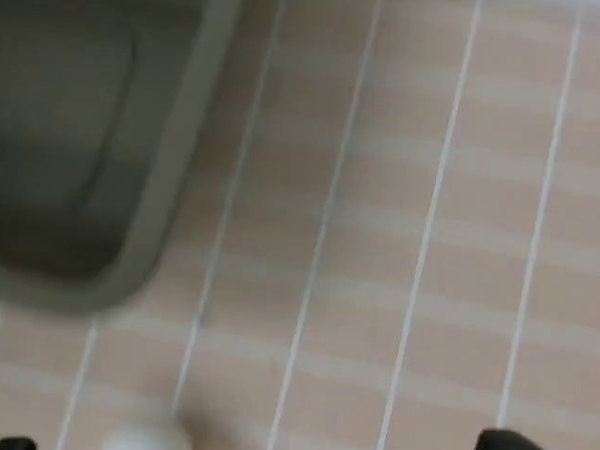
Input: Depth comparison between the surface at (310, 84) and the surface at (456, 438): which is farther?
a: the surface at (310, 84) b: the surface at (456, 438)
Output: a
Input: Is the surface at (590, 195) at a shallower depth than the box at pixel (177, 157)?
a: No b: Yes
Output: a
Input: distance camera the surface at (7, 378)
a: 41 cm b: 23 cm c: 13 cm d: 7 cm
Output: a
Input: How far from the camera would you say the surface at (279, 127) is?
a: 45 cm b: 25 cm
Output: a
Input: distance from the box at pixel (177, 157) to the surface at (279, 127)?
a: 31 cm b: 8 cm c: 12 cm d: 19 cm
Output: c
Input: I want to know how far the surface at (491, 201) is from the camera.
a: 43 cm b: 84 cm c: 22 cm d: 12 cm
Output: a
